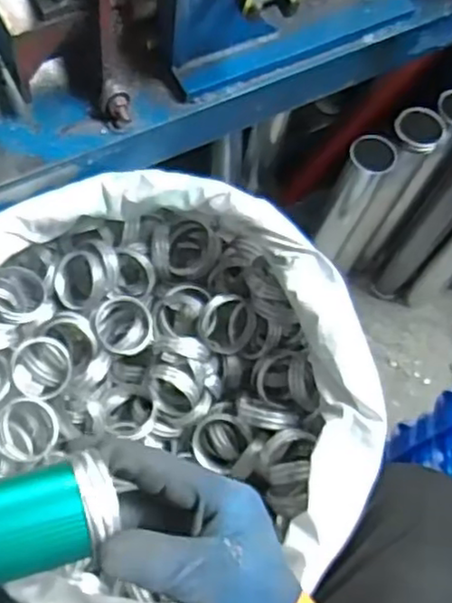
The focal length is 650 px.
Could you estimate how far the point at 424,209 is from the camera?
0.938 m

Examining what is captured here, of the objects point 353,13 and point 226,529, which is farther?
point 353,13

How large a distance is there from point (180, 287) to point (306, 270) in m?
0.142

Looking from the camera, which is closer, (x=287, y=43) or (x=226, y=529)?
(x=226, y=529)

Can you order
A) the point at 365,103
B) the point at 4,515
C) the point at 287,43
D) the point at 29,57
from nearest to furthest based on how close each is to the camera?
the point at 4,515 → the point at 29,57 → the point at 287,43 → the point at 365,103

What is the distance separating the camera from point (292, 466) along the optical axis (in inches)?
21.80

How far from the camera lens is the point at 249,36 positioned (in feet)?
2.049

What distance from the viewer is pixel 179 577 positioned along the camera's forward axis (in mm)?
306

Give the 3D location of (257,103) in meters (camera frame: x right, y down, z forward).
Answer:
(0.027, -0.188, 0.647)

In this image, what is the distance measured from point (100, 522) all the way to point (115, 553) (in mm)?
16

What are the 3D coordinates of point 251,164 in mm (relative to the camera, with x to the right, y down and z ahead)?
(32, -193, 960)

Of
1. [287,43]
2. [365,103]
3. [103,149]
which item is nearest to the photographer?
[103,149]

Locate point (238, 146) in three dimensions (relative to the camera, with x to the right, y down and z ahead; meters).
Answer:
(0.013, -0.214, 0.936)

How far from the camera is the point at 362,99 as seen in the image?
1.028 m

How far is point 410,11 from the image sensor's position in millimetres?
669

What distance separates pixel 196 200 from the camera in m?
0.592

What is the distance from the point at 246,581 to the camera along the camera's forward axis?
0.324 metres

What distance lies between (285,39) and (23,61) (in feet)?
0.828

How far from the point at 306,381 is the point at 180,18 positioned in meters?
0.328

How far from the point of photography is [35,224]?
22.23 inches

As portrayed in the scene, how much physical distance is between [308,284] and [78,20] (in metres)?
0.281

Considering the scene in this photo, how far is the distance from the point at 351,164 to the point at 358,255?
25.1cm

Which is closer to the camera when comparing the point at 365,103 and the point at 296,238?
the point at 296,238
